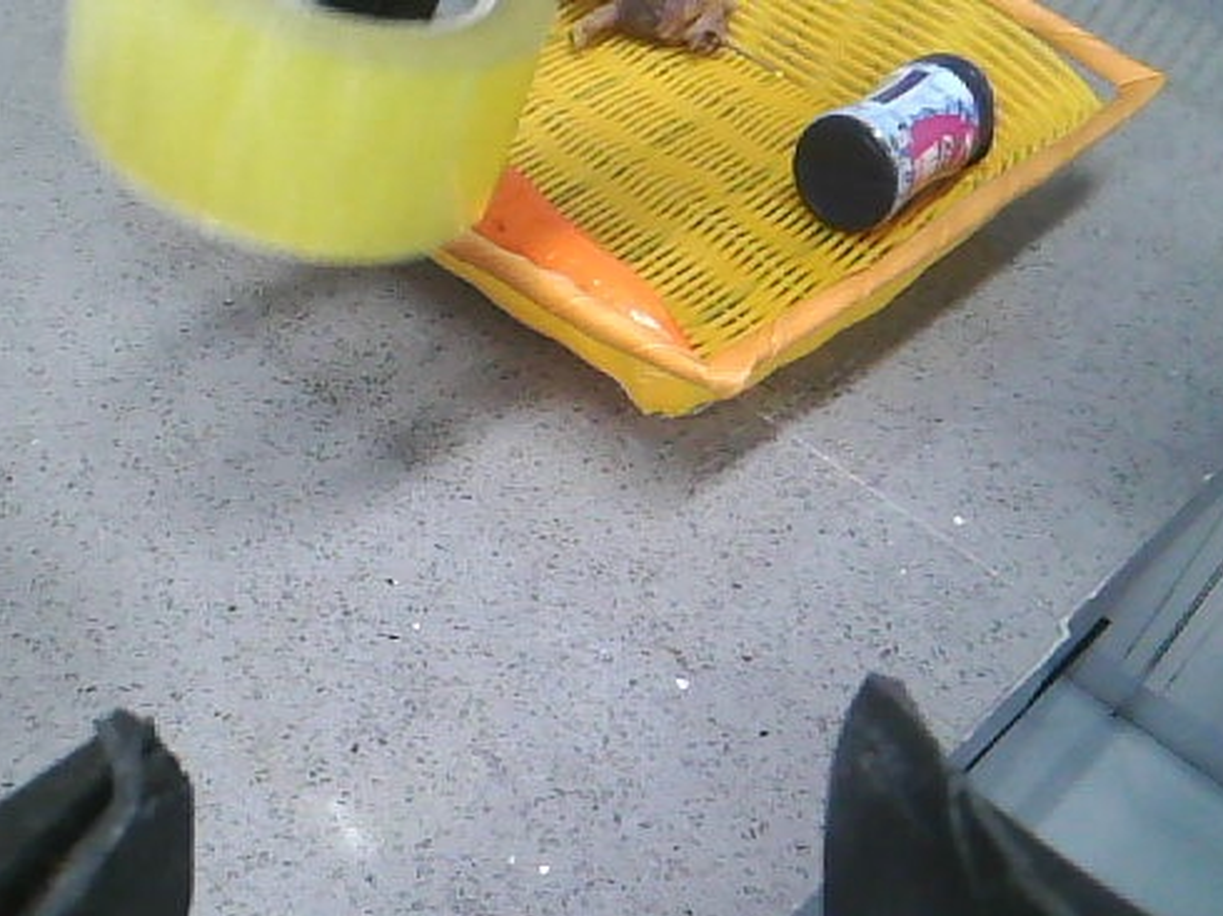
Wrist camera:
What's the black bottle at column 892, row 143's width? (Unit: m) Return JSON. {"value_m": 0.042}
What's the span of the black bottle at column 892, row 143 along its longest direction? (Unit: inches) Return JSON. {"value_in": 3.4}
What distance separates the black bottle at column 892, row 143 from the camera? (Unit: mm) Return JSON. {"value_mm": 461}
